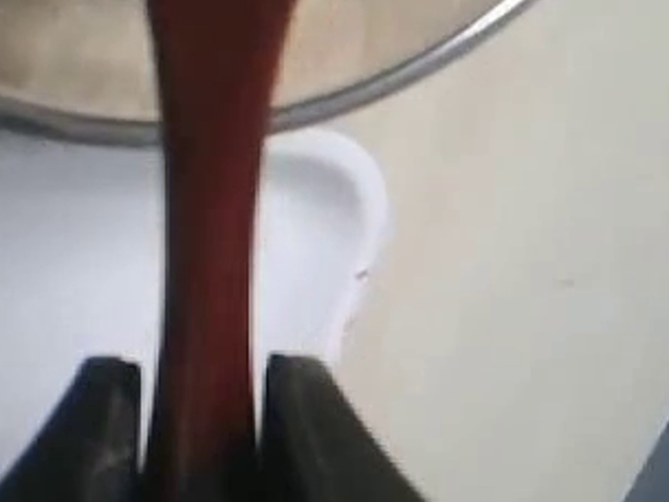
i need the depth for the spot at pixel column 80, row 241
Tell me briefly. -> Roughly 19.3 centimetres.
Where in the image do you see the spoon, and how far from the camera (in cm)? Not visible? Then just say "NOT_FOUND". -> column 207, row 104, 8.7 centimetres
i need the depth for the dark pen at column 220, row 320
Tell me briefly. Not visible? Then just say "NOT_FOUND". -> NOT_FOUND
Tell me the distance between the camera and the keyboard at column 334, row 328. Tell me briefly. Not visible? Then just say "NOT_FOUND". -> NOT_FOUND
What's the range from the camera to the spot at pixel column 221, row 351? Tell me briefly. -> Roughly 10.3 centimetres.
